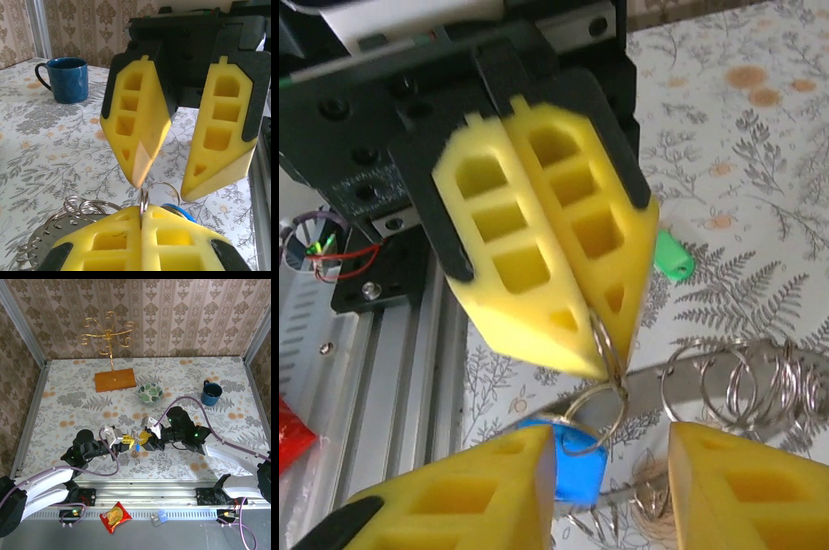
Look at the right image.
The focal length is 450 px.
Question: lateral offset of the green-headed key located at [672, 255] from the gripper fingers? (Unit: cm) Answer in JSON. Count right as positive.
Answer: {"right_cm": 4.7}

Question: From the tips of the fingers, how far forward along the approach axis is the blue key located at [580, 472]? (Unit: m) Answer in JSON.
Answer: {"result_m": 0.011}

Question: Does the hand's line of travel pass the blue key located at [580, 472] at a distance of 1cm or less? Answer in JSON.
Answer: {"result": false}

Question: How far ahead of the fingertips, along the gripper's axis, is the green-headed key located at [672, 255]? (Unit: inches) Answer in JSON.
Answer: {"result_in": 8.7}

